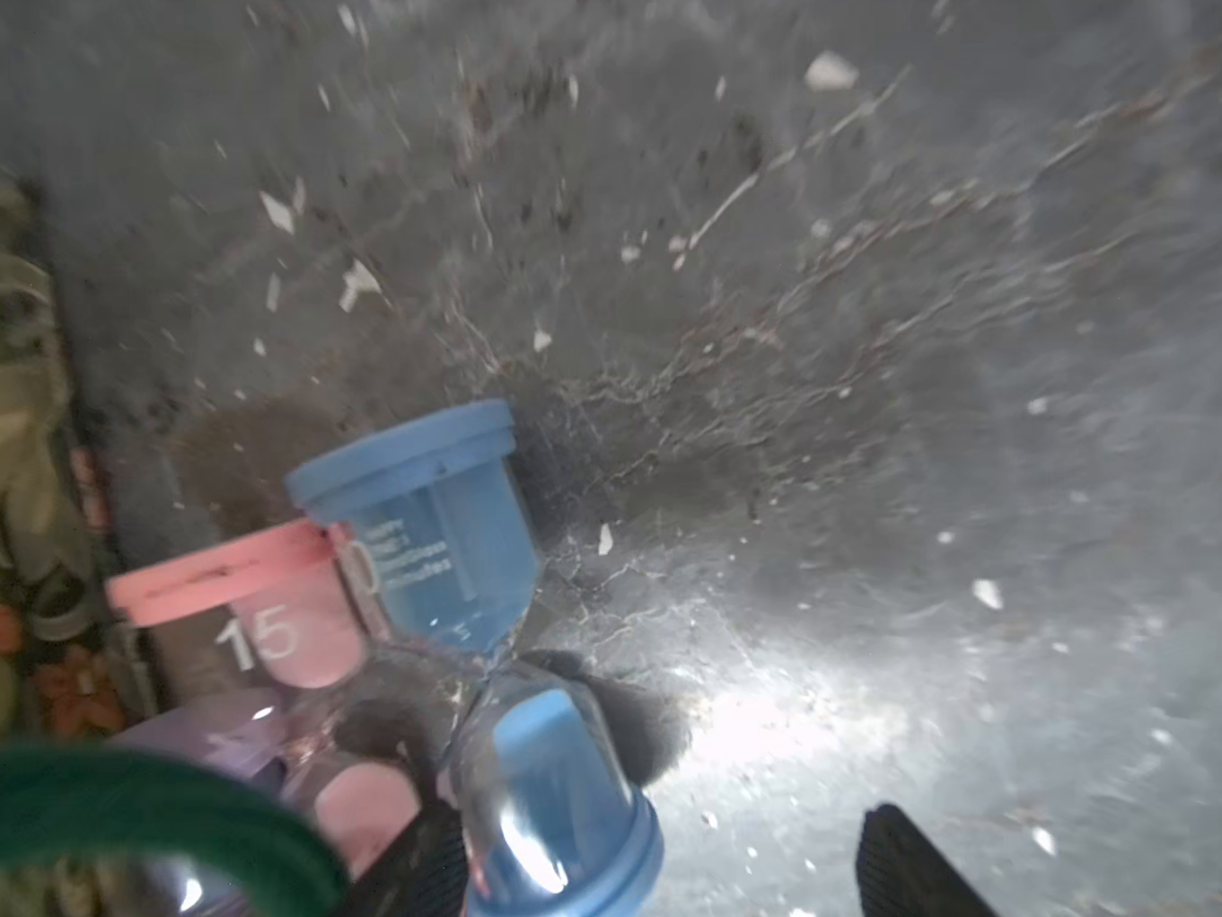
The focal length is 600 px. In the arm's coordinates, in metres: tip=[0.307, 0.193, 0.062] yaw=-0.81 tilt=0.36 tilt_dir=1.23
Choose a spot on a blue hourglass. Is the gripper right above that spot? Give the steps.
Blue hourglass: at (444, 542)
Going straight down, the gripper lands at: (712, 680)
Gap right in the image ~ -0.048 m
Gap up in the image ~ 0.037 m
Image right, in the arm's axes = (cos(yaw), sin(yaw)) = (cos(-0.81), sin(-0.81)) = (0.689, -0.724)
Image up, in the arm's axes = (-sin(yaw), cos(yaw)) = (0.724, 0.689)
Move = gap right * image right + gap up * image up = -0.048 * (0.689, -0.724) + 0.037 * (0.724, 0.689) = (-0.006, 0.060) m
Goal = tip + move = (0.307, 0.193) + (-0.006, 0.060) = (0.301, 0.253) m
Distance to move = sqrt((-0.006)**2 + 0.060**2) = 0.060 m
Lined up (within 0.02 m)? 0.060 >= 0.02, so no
